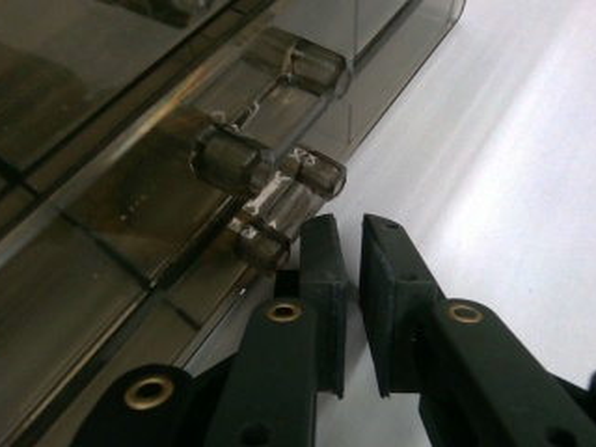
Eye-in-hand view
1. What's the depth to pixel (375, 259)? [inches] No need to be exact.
Approx. 3in
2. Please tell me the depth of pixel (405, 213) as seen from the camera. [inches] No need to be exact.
Approx. 5in
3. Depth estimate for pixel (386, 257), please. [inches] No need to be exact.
Approx. 3in
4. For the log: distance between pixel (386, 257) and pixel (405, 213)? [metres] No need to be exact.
Approx. 0.05m
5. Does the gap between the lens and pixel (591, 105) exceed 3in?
Yep
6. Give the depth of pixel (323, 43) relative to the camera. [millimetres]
Approx. 85mm
